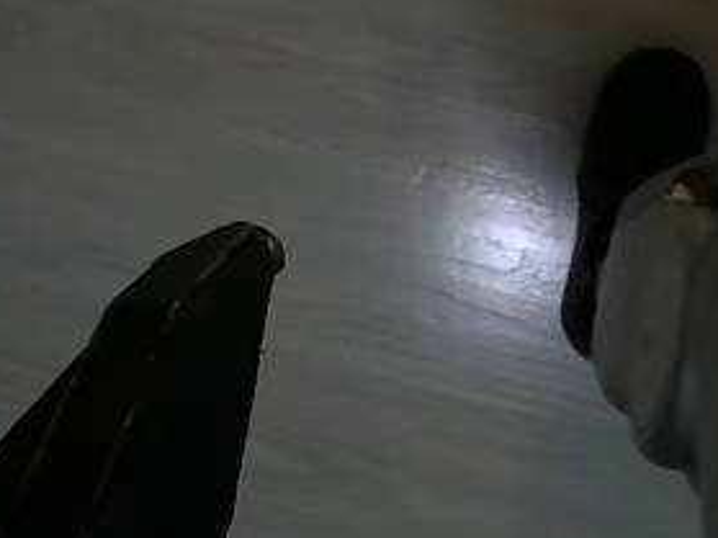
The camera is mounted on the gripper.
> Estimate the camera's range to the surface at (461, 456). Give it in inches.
That's 27.0 inches.
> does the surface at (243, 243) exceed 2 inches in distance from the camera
Yes
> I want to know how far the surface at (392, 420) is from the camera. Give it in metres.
Its depth is about 0.689 metres.
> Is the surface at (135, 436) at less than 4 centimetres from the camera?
No
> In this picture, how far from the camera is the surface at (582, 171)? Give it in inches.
Roughly 24.4 inches from the viewpoint.
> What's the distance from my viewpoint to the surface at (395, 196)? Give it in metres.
Roughly 0.657 metres.
